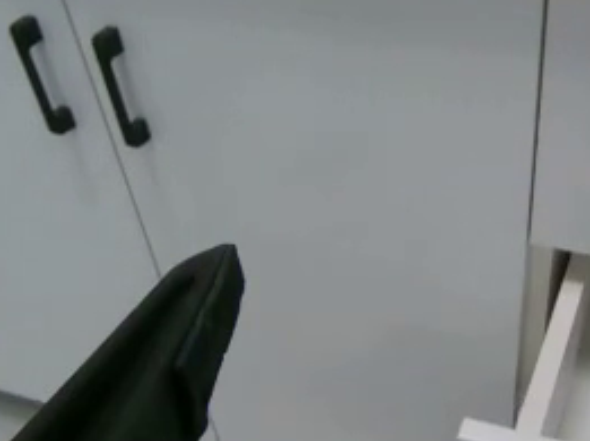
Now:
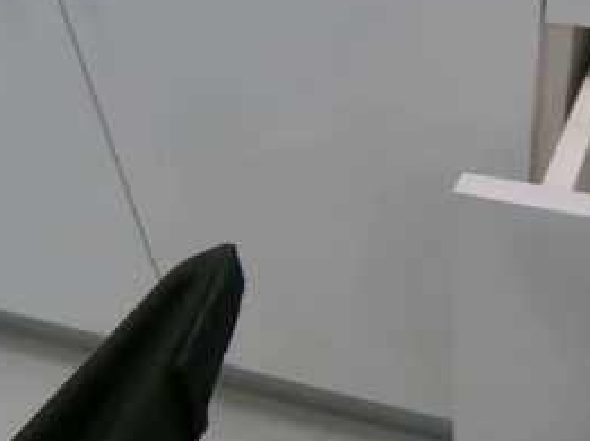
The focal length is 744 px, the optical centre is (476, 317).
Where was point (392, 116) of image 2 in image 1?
[406, 296]
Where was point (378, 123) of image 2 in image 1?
[394, 300]
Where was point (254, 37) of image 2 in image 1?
[293, 234]
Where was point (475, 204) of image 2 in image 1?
out of view
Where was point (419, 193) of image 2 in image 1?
[427, 351]
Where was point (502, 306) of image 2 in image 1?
out of view
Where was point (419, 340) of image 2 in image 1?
out of view
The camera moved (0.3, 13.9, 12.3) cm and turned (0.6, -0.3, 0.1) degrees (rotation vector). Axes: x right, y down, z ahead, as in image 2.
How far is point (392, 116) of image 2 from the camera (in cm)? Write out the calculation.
Match in image 1: (406, 296)
Lens distortion: small
With the camera's turn undone = (406, 296) rotated by (-0.6, 0.3, -0.1) degrees = (410, 304)
Disparity in y = 304 - 116 = 188 px
Pixels from centre = 304 - 317 = -13 px
Depth = (focal length * move down - pixels from centre * move ahead) / disparity = (744 * 13.9 - (-13) * 12.3) / 188 = (10341.6 - (-159.9)) / 188 = 10501.5 / 188 = 55.9 cm
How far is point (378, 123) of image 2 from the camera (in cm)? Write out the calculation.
Match in image 1: (394, 300)
Lens distortion: small
With the camera's turn undone = (394, 300) rotated by (-0.6, 0.3, -0.1) degrees = (398, 308)
Disparity in y = 308 - 123 = 185 px
Pixels from centre = 308 - 317 = -9 px
Depth = (focal length * move down - pixels from centre * move ahead) / disparity = (744 * 13.9 - (-9) * 12.3) / 185 = (10341.6 - (-110.7)) / 185 = 10452.3 / 185 = 56.5 cm
